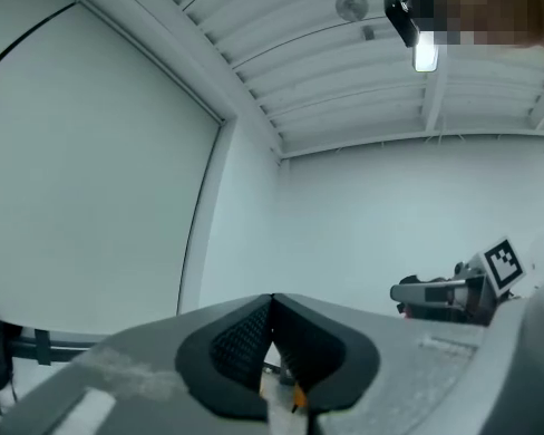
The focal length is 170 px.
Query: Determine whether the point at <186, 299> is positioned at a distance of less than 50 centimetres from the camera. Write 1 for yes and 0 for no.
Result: 0
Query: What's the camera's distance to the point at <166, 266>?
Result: 107.1 centimetres.
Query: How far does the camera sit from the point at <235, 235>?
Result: 144.9 centimetres.
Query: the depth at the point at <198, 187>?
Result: 136.2 centimetres.
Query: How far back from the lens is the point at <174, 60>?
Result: 94.9 centimetres.
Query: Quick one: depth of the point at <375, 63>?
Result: 105.9 centimetres.
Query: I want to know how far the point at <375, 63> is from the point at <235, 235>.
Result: 207.6 centimetres.
